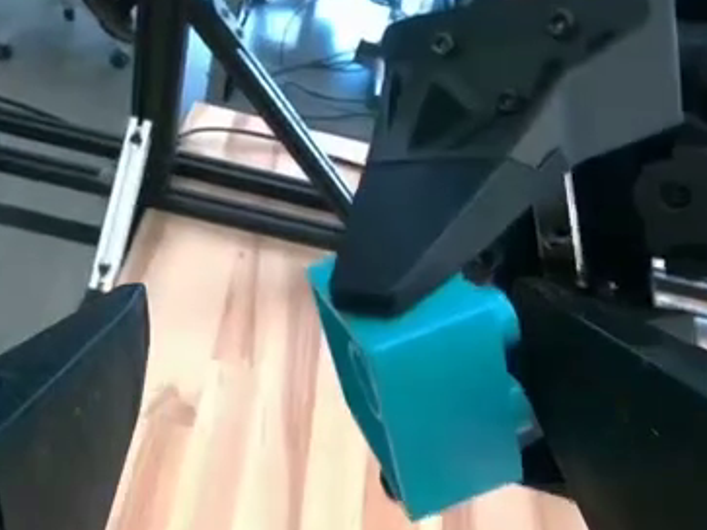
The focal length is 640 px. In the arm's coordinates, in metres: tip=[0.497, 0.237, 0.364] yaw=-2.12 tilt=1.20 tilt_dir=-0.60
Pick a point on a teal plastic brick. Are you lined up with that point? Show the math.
Teal plastic brick: pixel (433, 390)
Where the gripper would land if lowered straight down: (347, 318)
Offset right in the image ≈ 0.009 m
Offset up in the image ≈ -0.022 m
Image right, in the arm's axes = (cos(yaw), sin(yaw)) = (cos(-2.12), sin(-2.12)) = (-0.522, -0.853)
Image up, in the arm's axes = (-sin(yaw), cos(yaw)) = (0.853, -0.522)
Move = offset right × image right + offset up × image up = 0.009 × (-0.522, -0.853) + (-0.022) × (0.853, -0.522) = (-0.023, 0.004) m
Goal = tip + move = (0.497, 0.237) + (-0.023, 0.004) = (0.474, 0.241) m
Length of the move = √((-0.023)² + 0.004²) = 0.023 m
Lined up (within 0.02 m)? 0.023 ≥ 0.02, so no
